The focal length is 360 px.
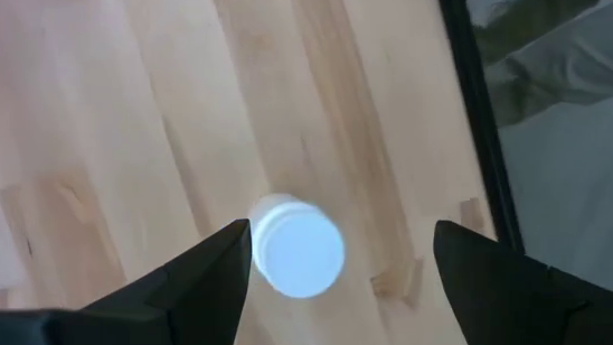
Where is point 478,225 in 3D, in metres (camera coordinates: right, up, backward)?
(0.127, -0.039, -0.265)

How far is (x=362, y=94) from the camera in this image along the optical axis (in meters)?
0.243

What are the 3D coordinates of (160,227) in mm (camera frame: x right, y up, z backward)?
(-86, -33, -214)

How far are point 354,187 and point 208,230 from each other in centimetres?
9.7

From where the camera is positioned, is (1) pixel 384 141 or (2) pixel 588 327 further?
(1) pixel 384 141

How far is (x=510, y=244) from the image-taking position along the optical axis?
0.269m

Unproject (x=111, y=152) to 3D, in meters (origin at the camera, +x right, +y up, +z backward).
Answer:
(-0.111, 0.011, -0.207)

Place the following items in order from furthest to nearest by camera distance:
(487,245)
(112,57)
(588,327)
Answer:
(112,57), (487,245), (588,327)

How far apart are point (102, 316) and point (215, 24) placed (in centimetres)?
21.0

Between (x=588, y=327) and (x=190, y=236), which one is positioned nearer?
(x=588, y=327)

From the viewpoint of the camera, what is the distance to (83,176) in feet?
0.668

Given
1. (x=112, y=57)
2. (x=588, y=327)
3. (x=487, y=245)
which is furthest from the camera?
(x=112, y=57)

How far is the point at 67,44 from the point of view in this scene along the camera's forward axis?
201mm

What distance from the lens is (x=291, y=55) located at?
232mm

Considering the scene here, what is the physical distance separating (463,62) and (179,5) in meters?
0.195

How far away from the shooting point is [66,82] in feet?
0.661

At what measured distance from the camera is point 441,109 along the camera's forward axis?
0.257 m

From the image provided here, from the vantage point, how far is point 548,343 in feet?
0.202

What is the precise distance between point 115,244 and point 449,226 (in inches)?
7.32

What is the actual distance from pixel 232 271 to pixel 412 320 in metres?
0.208

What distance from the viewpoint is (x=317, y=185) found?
0.236 metres

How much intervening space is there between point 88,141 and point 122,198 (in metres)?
0.037

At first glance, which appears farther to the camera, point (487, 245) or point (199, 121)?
point (199, 121)
